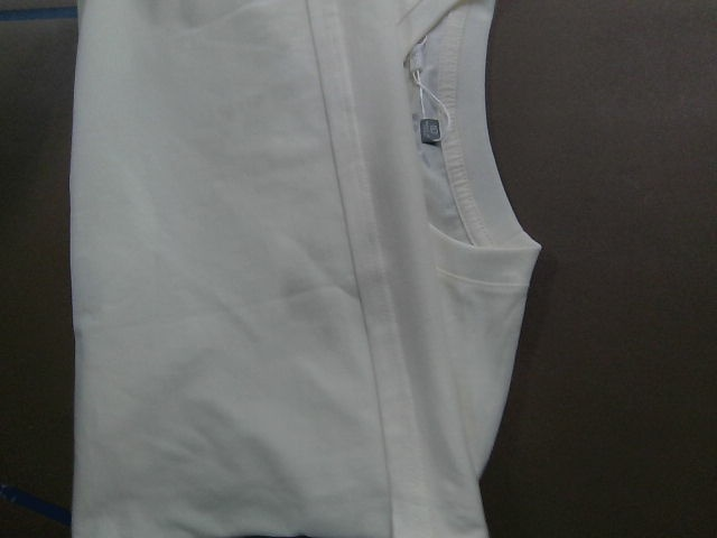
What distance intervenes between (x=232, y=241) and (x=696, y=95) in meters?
0.280

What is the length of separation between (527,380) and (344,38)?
0.790 feet

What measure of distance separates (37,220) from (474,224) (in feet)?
1.148

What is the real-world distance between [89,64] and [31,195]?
0.390 ft

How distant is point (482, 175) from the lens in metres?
0.304

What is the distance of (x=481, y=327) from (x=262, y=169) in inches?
6.85

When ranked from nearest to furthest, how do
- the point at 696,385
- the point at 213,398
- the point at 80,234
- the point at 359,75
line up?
the point at 696,385
the point at 213,398
the point at 359,75
the point at 80,234

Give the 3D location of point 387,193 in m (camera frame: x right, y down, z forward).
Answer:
(0.016, -0.045, 0.312)

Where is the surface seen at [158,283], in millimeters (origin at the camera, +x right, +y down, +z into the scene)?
(-132, 10, 340)

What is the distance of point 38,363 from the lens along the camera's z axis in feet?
1.306

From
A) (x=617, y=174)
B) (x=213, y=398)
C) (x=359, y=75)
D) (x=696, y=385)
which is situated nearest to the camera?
(x=696, y=385)

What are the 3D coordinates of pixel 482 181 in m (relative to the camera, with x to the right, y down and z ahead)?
(0.072, -0.051, 0.304)

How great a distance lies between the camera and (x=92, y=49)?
0.399m

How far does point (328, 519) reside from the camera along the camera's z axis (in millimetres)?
280

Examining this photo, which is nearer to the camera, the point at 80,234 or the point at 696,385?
the point at 696,385

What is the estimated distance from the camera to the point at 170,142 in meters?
0.371

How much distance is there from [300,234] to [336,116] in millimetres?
80

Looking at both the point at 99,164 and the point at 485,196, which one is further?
the point at 99,164

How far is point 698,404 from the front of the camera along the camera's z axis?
0.255m

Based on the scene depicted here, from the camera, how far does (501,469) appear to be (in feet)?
0.921

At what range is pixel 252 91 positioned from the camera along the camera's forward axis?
0.357m

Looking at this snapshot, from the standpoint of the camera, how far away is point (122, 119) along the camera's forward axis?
1.254 feet

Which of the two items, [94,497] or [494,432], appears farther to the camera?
[94,497]
